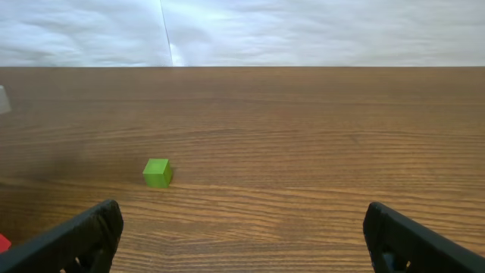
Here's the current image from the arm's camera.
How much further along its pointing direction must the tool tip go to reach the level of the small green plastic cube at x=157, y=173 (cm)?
18.1 centimetres
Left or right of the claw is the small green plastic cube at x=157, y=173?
left
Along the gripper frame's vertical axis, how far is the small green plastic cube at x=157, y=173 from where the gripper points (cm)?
down: 11.3 centimetres
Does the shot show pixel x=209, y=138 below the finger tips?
no
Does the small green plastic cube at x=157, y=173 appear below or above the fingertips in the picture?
above
